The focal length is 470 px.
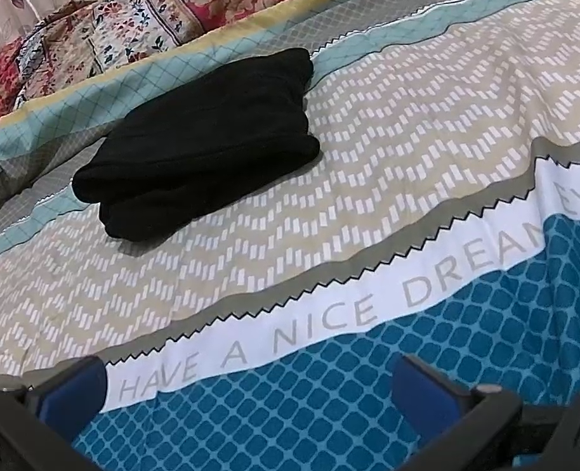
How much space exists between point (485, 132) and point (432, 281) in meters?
0.126

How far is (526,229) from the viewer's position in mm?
219

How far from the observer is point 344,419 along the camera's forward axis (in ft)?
0.646

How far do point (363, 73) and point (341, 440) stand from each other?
1.164ft

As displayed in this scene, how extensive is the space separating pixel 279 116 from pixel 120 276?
195 millimetres

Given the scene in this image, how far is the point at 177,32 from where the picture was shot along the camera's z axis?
675mm

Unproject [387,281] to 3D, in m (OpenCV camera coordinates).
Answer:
(0.052, 0.024, 0.248)

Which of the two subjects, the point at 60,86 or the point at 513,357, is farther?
the point at 60,86

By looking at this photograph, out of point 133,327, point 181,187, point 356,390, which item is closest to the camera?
point 356,390

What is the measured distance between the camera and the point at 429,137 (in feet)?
1.032

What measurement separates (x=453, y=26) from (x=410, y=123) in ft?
0.651

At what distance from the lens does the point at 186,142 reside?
393 millimetres

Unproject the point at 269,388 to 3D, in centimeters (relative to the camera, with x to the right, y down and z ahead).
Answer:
(-1.0, 7.7, 22.9)

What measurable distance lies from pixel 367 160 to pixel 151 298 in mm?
193

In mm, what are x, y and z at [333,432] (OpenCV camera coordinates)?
(20, 86, 194)

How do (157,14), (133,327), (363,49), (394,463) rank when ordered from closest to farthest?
(394,463) → (133,327) → (363,49) → (157,14)

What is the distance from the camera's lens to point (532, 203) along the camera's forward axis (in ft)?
0.748

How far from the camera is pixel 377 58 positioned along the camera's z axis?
0.456 meters

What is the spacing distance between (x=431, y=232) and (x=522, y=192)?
2.26 inches

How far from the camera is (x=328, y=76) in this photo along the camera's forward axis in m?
0.478

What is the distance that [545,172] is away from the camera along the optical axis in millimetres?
223

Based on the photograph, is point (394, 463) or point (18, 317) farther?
point (18, 317)

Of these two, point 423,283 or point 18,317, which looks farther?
point 18,317
